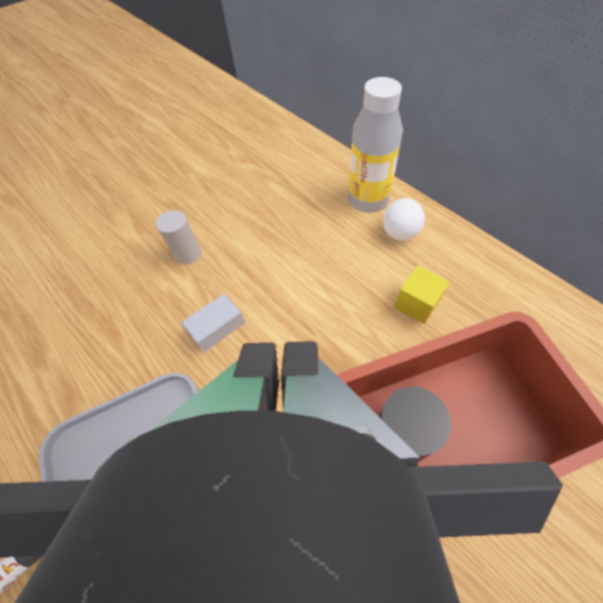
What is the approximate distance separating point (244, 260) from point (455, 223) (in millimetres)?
224

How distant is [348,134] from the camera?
883 millimetres

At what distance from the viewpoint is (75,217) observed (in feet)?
1.319

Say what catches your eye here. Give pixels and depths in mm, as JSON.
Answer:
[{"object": "bin", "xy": [497, 396], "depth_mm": 261}, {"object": "cylinder", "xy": [418, 419], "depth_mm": 212}, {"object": "cube", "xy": [420, 294], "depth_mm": 284}, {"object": "bottle", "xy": [375, 146], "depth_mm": 314}, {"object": "block", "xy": [214, 322], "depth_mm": 295}, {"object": "ball", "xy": [403, 219], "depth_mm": 325}]

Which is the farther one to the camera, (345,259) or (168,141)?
(168,141)

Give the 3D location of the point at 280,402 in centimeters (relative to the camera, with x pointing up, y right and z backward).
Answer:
(-8.1, -1.6, -27.5)

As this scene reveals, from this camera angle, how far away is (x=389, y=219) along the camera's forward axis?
0.333 metres

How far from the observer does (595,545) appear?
0.208 meters

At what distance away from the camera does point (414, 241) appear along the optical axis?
1.163ft

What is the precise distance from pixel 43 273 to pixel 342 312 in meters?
0.296

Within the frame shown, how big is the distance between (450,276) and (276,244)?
0.576 feet

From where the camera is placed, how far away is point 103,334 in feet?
1.048

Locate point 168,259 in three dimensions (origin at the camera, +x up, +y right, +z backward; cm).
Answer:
(4.1, -13.2, -36.1)

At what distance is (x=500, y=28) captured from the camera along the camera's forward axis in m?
0.514

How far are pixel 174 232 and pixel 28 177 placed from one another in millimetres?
258

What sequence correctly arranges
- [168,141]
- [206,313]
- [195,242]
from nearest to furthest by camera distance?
1. [206,313]
2. [195,242]
3. [168,141]

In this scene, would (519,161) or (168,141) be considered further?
(519,161)

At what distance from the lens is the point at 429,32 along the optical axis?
595 millimetres
